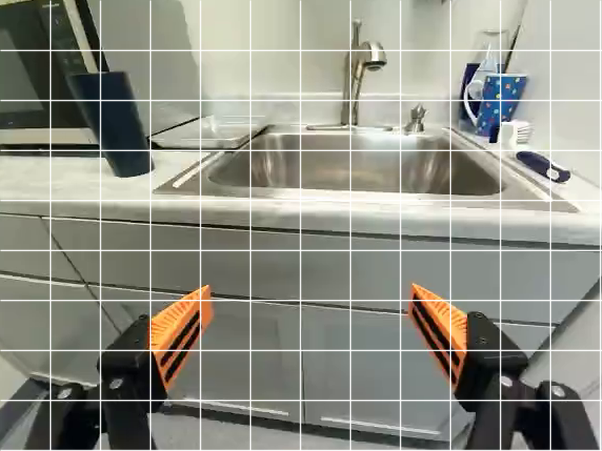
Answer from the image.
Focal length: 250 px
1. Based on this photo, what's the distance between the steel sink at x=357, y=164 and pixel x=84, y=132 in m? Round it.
0.65
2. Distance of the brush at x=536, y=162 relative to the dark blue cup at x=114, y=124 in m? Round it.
0.71
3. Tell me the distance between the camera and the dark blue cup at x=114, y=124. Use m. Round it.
0.41
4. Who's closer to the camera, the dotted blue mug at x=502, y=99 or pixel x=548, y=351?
pixel x=548, y=351
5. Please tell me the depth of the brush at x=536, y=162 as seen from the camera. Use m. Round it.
0.42
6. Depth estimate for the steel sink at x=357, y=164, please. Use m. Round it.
0.73
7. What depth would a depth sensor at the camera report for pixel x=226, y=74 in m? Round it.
0.81
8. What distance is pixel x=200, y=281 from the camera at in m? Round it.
0.46
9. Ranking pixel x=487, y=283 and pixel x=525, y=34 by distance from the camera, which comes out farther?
pixel x=525, y=34
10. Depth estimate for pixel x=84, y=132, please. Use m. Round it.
0.53
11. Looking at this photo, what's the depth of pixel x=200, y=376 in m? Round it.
0.64
